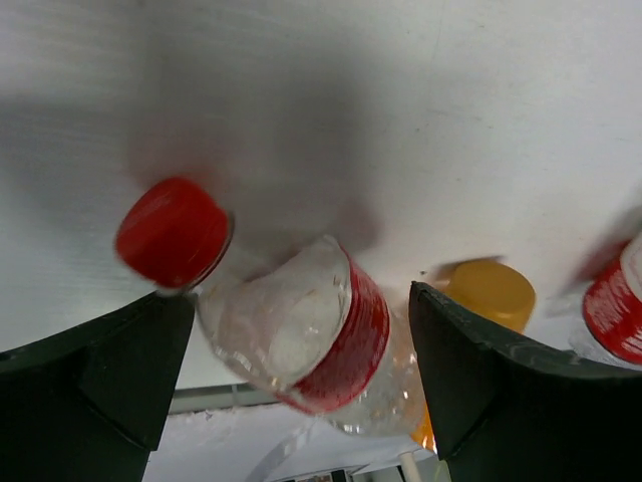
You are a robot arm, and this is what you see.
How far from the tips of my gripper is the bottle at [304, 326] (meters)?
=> 0.024 metres.
